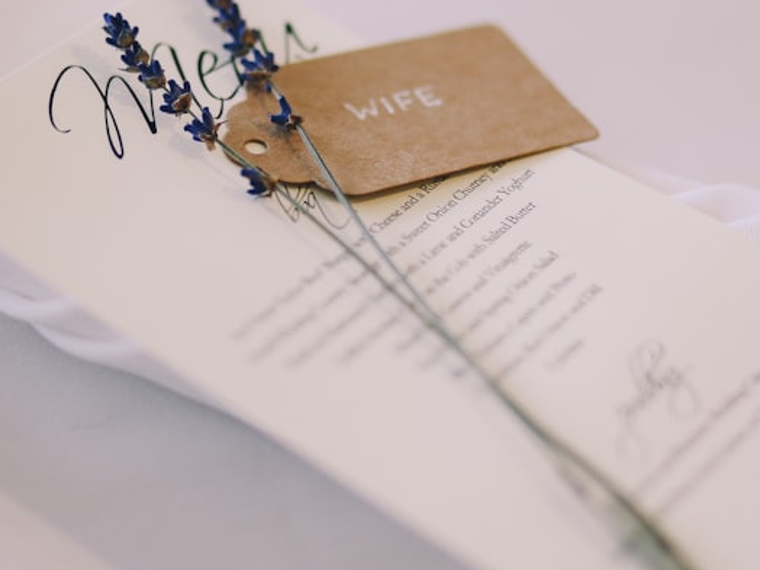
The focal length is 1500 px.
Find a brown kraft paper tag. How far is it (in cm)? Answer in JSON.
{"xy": [409, 113], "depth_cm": 29.8}
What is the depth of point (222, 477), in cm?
27.6
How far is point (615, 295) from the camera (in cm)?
27.0
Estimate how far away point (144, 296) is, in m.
0.259
